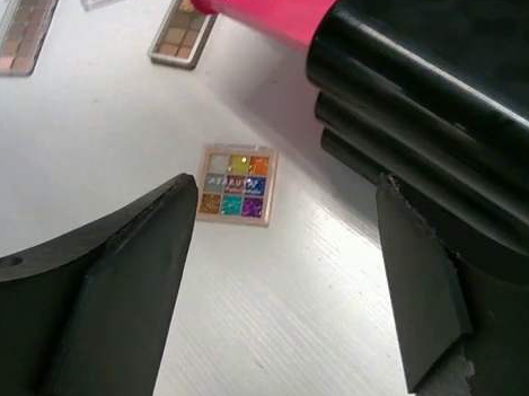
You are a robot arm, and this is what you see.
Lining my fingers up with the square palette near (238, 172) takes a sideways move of 0.055 m to the left.
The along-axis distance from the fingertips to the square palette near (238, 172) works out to 0.147 m.
